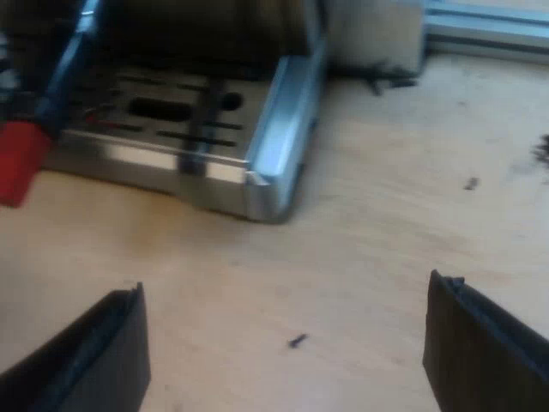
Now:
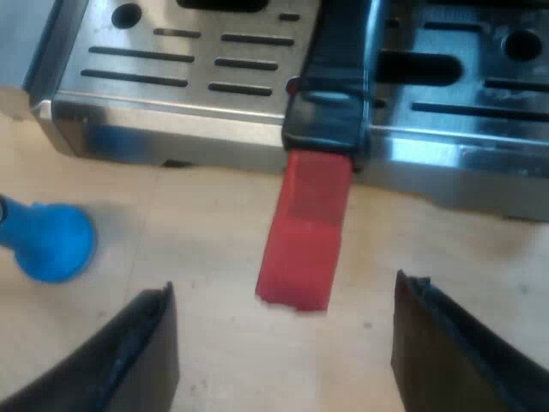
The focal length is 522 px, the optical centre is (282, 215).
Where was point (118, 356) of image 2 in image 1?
on the gripper
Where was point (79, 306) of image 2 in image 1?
out of view
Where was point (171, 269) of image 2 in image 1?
[16, 236]
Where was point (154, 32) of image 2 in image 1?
hidden
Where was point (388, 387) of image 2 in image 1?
hidden
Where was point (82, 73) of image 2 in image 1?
out of view
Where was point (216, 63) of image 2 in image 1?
hidden
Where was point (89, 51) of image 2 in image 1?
out of view
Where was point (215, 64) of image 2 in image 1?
hidden
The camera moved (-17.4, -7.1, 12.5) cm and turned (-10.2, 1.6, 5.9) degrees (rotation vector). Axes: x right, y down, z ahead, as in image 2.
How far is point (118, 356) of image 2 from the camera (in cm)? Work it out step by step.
Match in image 1: it moves with the camera, so can't triangulate
Depth by eye: about 8.9 cm
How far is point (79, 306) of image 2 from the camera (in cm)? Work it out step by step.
Match in image 1: out of view, so can't triangulate
Depth by eye: about 32.2 cm
